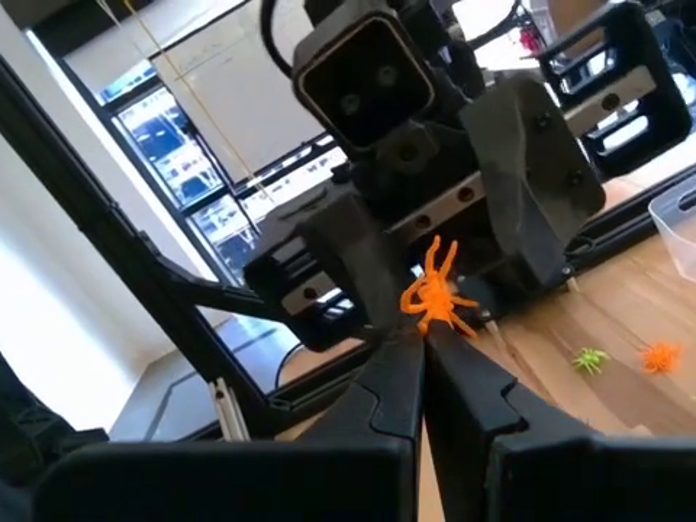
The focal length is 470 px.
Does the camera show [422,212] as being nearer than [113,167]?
Yes

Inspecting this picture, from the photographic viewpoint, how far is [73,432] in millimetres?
618

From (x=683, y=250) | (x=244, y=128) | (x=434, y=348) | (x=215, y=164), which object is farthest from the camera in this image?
(x=215, y=164)

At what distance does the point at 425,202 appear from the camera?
0.634 ft

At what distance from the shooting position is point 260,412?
59.3 cm

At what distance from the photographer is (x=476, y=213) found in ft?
0.632

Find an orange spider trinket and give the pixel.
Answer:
[434,299]

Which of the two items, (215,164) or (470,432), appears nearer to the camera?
(470,432)

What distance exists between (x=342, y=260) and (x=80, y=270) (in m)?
3.539

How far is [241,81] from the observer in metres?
2.909

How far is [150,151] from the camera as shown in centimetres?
323.5

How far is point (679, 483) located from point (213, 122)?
3.211 metres

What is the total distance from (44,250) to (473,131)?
3529mm

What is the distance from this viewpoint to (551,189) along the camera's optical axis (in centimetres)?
16.4

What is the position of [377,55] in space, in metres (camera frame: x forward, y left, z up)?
(0.183, -0.012, 0.080)

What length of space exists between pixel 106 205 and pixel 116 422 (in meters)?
3.069

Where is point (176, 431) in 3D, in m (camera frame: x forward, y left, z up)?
(2.557, 0.908, -0.906)

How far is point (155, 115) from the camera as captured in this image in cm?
312.0
